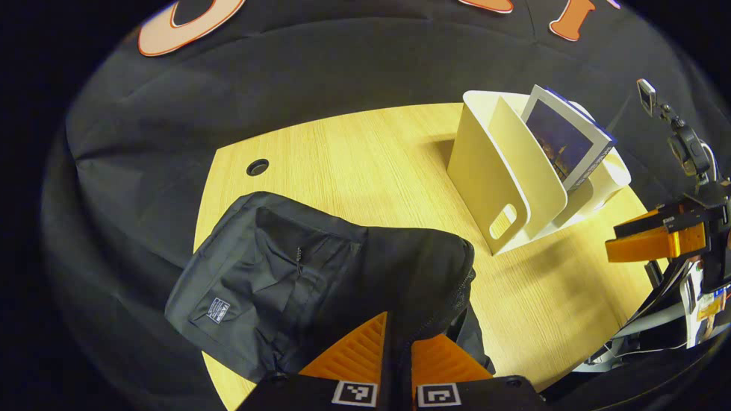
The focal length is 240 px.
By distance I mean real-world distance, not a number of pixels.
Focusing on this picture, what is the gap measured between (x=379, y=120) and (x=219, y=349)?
2.080 ft

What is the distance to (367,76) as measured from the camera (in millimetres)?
489

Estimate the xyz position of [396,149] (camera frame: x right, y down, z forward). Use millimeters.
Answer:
(67, -142, 514)

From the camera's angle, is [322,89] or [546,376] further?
[322,89]

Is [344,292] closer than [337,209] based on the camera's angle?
Yes

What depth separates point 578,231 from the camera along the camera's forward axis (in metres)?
0.352

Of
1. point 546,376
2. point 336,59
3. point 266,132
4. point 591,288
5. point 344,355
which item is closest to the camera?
point 344,355

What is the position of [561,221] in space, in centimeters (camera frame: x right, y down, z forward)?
(38.1, 2.8, 35.2)

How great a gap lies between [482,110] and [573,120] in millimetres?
163

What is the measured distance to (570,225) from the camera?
0.363 metres

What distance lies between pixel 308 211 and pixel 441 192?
0.809ft

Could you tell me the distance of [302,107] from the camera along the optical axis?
53.3 centimetres

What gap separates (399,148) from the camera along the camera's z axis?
517 mm

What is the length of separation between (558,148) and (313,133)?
0.533 meters

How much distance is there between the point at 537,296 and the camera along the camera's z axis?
29.0 centimetres

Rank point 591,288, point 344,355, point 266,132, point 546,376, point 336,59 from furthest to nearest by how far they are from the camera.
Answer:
point 266,132 → point 336,59 → point 591,288 → point 546,376 → point 344,355

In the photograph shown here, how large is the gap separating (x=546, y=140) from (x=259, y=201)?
47.8cm

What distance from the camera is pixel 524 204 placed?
249 mm

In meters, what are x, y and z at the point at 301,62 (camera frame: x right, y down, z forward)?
(-0.148, -0.350, 0.414)

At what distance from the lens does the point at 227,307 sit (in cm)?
25.7

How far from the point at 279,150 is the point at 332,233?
13.07 inches

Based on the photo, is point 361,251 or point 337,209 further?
point 337,209

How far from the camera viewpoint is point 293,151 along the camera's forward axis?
0.537m
